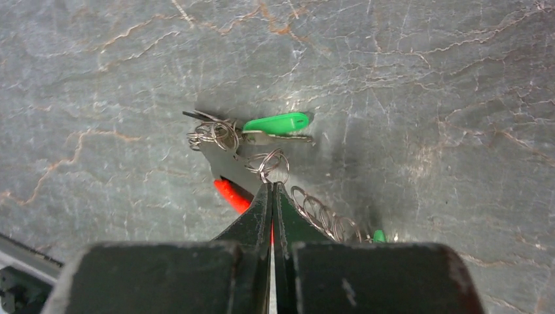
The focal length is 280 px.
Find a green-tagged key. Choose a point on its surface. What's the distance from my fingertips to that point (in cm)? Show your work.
Where the fingertips would meet: pixel (272, 191), depth ≈ 14.9 cm
Green-tagged key: pixel (280, 124), depth ≈ 21.6 cm
Forward = object depth - fingertip depth = 21.6 - 14.9 = 6.7 cm
Right of the fingertips ≈ 0.5 cm
Down from the fingertips ≈ -4.3 cm
Total distance = sqrt(forward^2 + right^2 + down^2) = sqrt(6.7^2 + 0.5^2 + (-4.3)^2) = 8.0 cm
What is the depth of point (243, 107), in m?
0.230
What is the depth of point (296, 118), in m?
0.211
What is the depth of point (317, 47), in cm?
20.4
